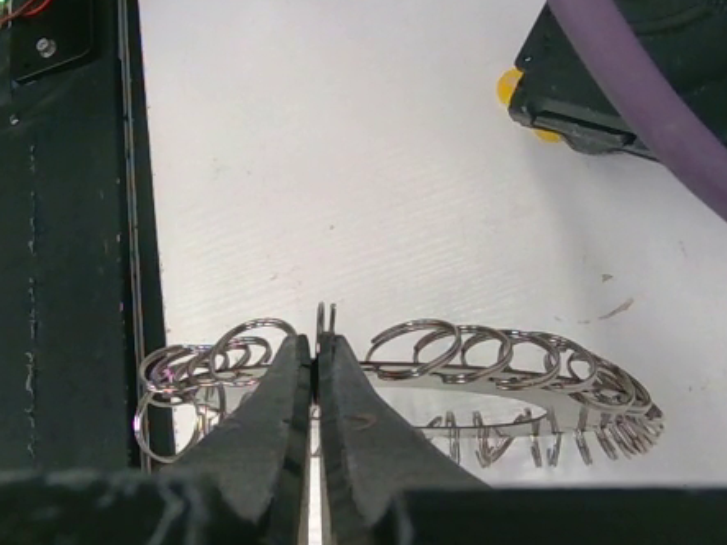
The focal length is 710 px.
From this vantage point, how far off is the point at column 494, row 9? Round it.
16 in
Say the depth of the point at column 699, row 100. Round it.
9 in
quick check: the point at column 722, row 270 or the point at column 77, row 288 closer to cam?
the point at column 722, row 270
Is the point at column 59, row 12 nearer to the camera than the point at column 340, row 87, or the other way round?
the point at column 340, row 87
Give the depth of the point at column 409, row 10 relative to the camera. Round it.
17 in
